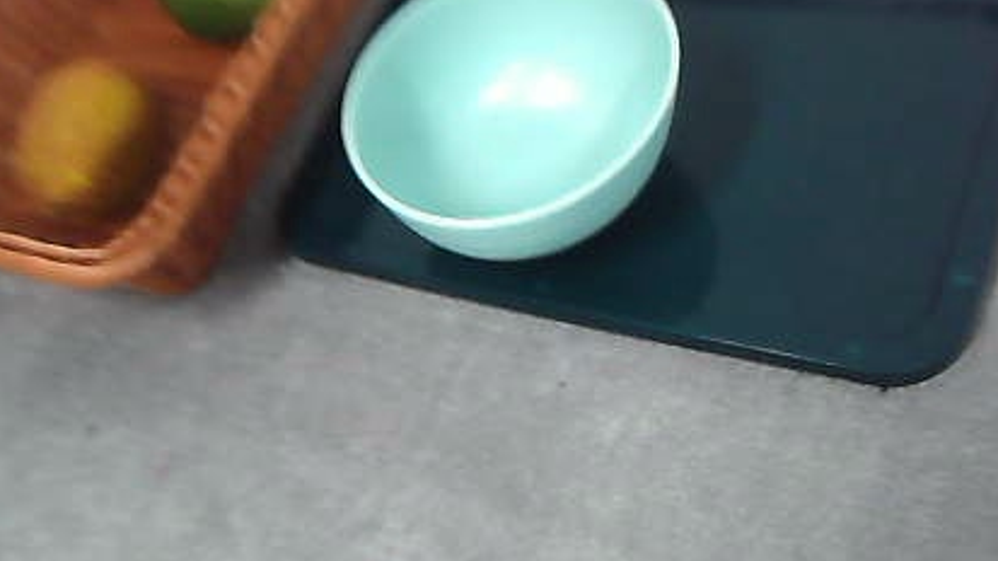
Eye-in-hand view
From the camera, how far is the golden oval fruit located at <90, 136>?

17.9 in

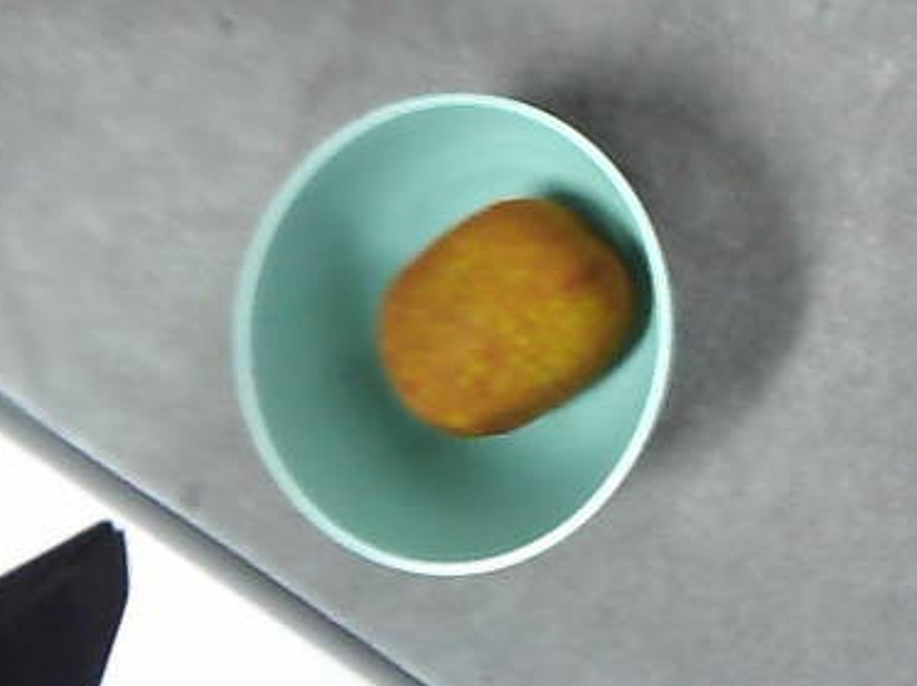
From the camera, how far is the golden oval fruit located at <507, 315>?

11.0 in

